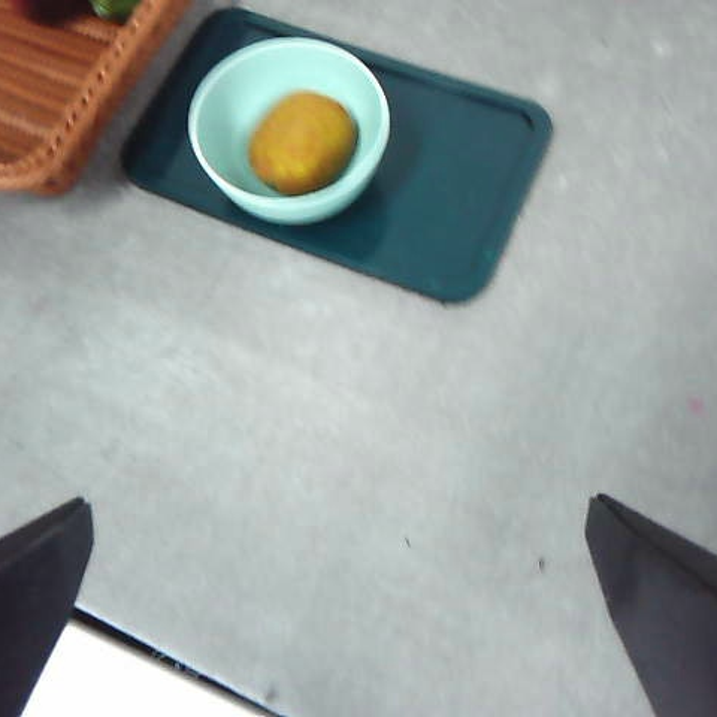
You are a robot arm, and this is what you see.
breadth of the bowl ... 122 millimeters
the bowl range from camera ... 429 millimeters
